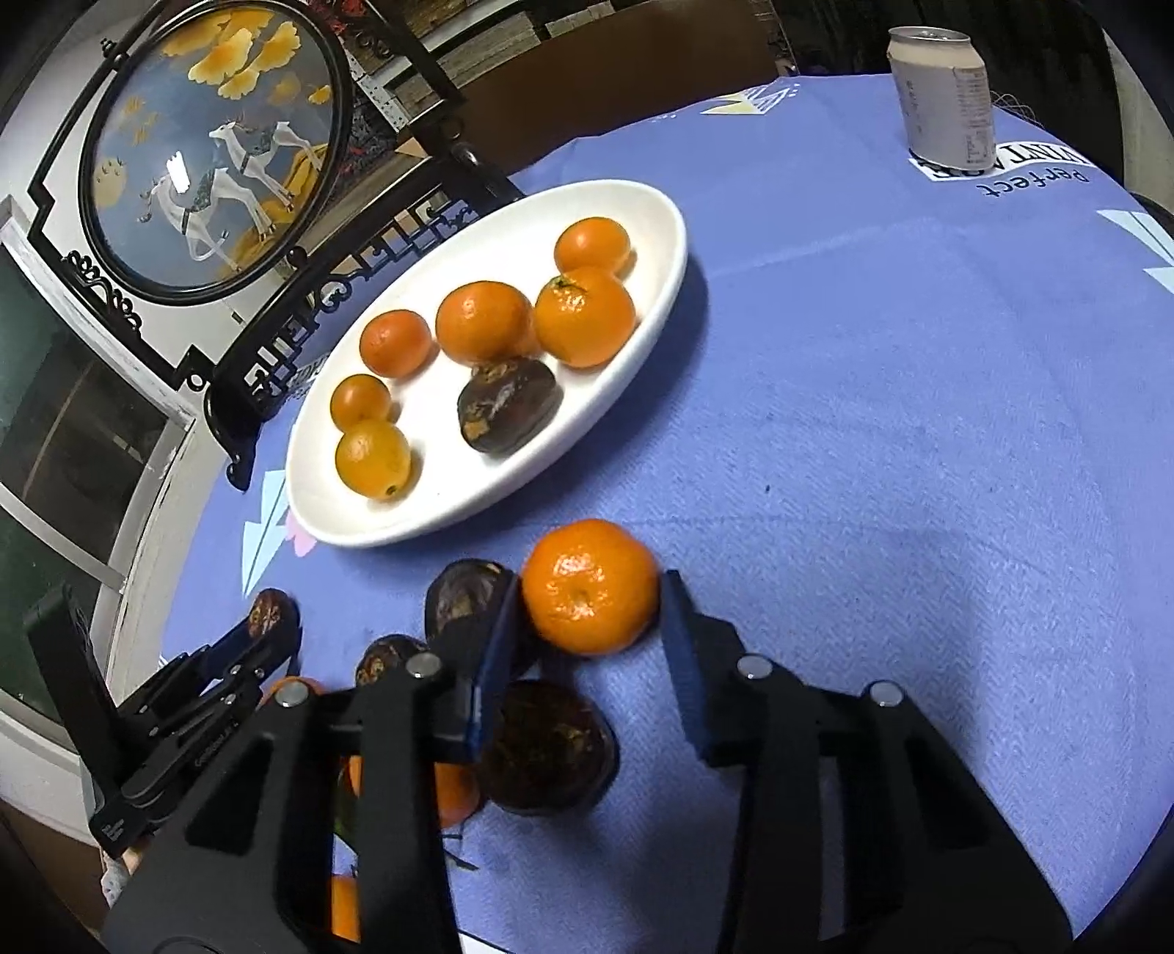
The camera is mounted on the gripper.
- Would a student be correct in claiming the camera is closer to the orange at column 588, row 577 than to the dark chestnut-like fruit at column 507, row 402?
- Yes.
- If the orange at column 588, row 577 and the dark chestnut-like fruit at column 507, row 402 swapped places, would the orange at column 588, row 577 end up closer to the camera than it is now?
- No.
